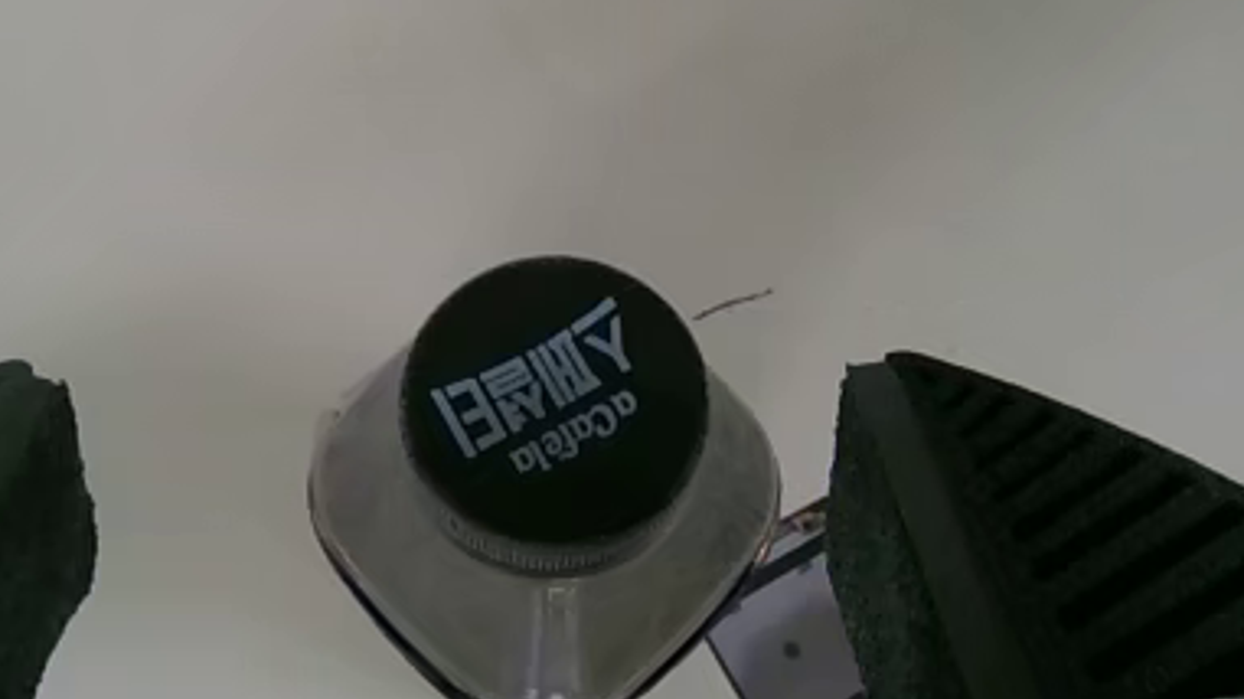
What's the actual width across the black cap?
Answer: 1.5 in.
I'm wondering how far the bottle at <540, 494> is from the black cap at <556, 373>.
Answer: 0.6 in.
